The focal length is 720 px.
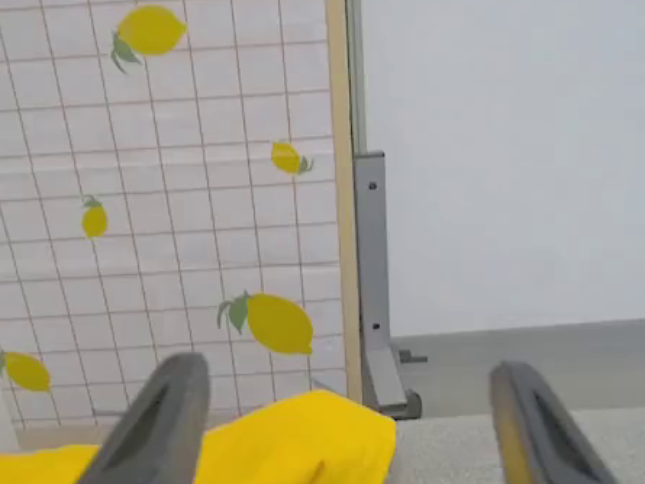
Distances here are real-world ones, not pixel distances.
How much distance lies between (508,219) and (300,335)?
0.35 meters

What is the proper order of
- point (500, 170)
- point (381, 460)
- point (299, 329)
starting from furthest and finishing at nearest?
1. point (500, 170)
2. point (299, 329)
3. point (381, 460)

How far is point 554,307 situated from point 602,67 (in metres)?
0.34

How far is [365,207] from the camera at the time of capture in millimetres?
987

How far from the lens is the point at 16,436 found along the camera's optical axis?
926 mm

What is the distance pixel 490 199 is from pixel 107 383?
1.876ft

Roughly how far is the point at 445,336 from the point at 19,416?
615 mm

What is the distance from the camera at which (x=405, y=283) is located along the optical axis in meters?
1.05

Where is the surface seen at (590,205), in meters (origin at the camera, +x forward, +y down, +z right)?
(1.008, -0.050, 0.375)

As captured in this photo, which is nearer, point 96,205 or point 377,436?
point 377,436

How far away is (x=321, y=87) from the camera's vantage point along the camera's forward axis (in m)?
0.78

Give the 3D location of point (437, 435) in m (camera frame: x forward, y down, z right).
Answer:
(0.406, 0.113, 0.067)

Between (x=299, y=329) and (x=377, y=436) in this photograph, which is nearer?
(x=377, y=436)

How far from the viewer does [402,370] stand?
3.603 feet

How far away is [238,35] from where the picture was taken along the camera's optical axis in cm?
76.4

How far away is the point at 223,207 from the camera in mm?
824

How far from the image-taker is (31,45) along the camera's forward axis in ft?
2.50

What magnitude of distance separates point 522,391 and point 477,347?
3.448 ft

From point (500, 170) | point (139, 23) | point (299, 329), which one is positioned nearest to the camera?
point (139, 23)

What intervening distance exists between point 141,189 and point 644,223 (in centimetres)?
69.2

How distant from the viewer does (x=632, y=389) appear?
3.364ft

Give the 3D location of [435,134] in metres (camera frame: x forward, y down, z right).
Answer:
(0.974, -0.142, 0.151)
